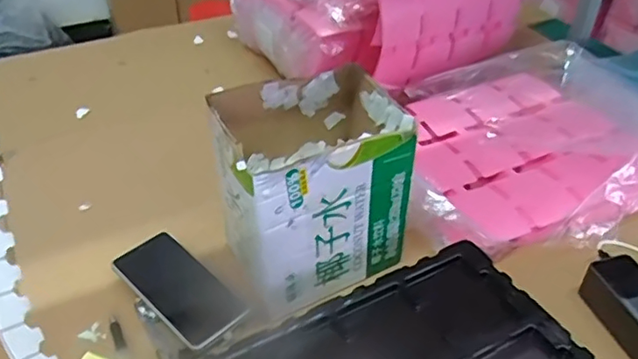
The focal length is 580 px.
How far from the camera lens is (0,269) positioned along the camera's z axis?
13.41 inches

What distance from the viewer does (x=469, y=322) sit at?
56.9 cm

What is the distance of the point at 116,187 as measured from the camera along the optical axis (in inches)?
33.91

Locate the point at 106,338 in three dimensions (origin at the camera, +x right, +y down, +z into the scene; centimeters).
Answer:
(-23.0, 17.2, 62.6)

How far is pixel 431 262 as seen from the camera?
62.5cm

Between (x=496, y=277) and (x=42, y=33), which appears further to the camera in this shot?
(x=42, y=33)

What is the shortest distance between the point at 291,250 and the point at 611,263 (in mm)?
357

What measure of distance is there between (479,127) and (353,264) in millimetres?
341

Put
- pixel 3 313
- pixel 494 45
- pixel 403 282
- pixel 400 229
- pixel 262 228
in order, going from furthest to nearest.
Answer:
pixel 494 45, pixel 400 229, pixel 403 282, pixel 262 228, pixel 3 313

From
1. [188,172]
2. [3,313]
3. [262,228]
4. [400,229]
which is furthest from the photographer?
[188,172]

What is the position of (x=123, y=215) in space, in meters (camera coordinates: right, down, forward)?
(-0.279, 0.052, 0.827)

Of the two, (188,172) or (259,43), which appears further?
(259,43)

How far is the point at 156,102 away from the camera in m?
1.004

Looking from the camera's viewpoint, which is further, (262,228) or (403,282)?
(403,282)

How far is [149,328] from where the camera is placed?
631mm

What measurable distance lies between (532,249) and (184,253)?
0.415m

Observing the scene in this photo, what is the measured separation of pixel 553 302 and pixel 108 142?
692mm

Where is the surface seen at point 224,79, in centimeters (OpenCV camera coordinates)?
(-16.9, -17.9, 104.0)

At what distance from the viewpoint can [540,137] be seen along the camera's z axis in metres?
0.833

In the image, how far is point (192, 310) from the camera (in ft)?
2.097

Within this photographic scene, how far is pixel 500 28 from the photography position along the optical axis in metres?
1.037

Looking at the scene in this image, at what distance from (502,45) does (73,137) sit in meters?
0.768

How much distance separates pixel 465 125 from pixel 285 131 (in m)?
0.330
